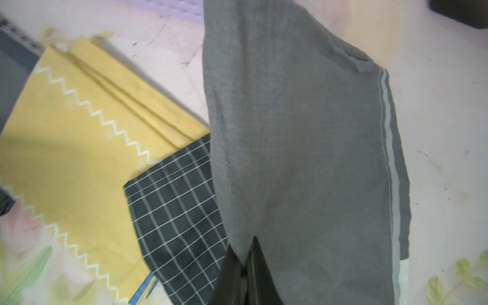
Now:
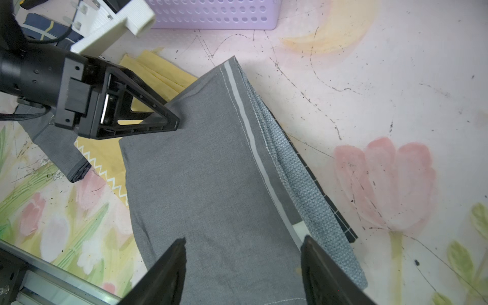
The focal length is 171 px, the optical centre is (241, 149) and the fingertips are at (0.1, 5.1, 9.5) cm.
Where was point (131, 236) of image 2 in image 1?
[88, 286]
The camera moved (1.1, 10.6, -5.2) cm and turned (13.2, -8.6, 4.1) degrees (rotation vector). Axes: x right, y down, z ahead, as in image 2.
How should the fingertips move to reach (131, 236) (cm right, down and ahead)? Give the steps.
Same point in image 1: (88, 286)
Lens distortion: small
Corrected for the turn = (88, 286) rotated by (-13.2, 8.6, -4.1) degrees = (111, 354)
Parallax in y = 354 - 236 = 118 px
Pixels from centre = 354 - 149 = 205 px
Depth = (focal length * move down - pixels from centre * move ahead) / parallax = (171 * 10.6 - 205 * (-5.2)) / 118 = (1812.6 - (-1066)) / 118 = 2878.6 / 118 = 24.4 cm
Right of the camera: about -15.7 cm
Down from the camera: about 11.6 cm
Offset = (right, down, depth) - fingertips = (-15.7, 11.6, 24.4) - (0.1, 5.1, 9.5) = (-15.8, 6.5, 14.9) cm
Between the fingers? no
